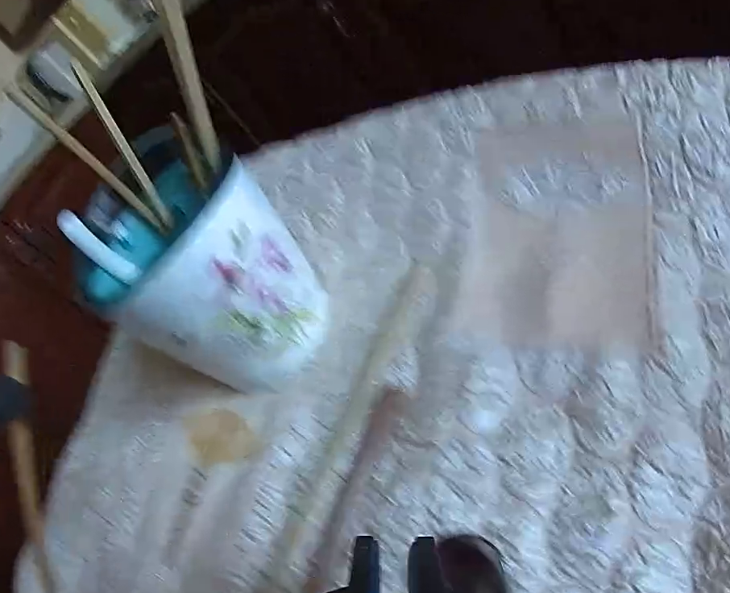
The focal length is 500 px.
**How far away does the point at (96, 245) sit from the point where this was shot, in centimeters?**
About 26.8 cm.

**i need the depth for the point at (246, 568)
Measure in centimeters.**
I'd estimate 19.9 cm.

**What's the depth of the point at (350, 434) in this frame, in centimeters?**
I'd estimate 21.9 cm.

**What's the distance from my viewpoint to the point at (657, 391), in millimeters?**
155 mm.

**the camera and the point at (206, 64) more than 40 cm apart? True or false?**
true

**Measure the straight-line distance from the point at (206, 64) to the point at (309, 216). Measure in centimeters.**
89.7 cm or so.

